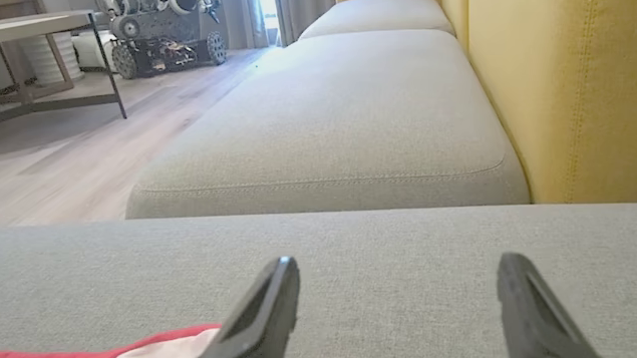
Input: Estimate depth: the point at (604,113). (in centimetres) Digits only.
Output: 51.1
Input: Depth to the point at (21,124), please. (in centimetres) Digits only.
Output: 259.2
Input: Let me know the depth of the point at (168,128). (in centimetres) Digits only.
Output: 223.2
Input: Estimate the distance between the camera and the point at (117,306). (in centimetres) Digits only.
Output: 36.9
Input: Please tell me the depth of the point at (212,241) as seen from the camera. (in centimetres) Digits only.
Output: 45.1
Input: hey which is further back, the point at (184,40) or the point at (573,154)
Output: point at (184,40)
